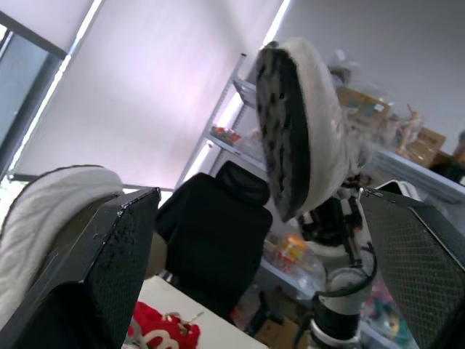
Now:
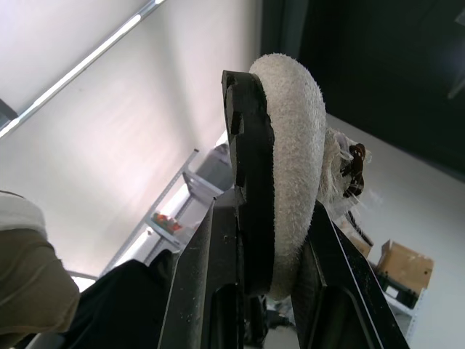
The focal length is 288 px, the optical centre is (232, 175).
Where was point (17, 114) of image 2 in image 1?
[65, 52]
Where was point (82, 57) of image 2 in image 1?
out of view
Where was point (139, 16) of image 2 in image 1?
out of view
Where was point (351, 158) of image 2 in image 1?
on the gripper
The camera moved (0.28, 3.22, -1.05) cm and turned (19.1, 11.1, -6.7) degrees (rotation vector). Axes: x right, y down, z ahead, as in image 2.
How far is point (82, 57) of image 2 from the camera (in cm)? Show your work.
Match in image 1: out of view, so can't triangulate
Depth: about 106.8 cm
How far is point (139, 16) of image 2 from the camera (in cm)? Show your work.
Match in image 1: out of view, so can't triangulate
Depth: about 117.3 cm
